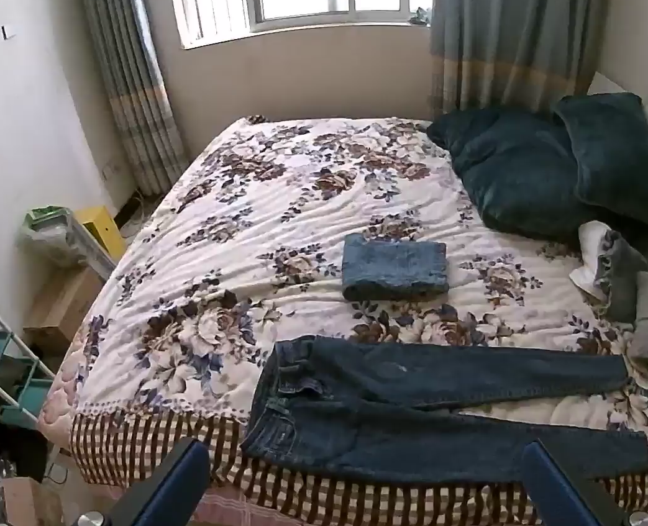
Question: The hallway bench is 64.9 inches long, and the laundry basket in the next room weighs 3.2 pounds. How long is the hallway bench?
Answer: 64.9 inches

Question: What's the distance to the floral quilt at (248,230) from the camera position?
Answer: Looks like 1.24 metres.

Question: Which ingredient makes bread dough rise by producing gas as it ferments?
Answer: Yeast

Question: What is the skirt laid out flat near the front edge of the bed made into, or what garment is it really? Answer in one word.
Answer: Jeans

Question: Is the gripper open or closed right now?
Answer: The gripper is open.

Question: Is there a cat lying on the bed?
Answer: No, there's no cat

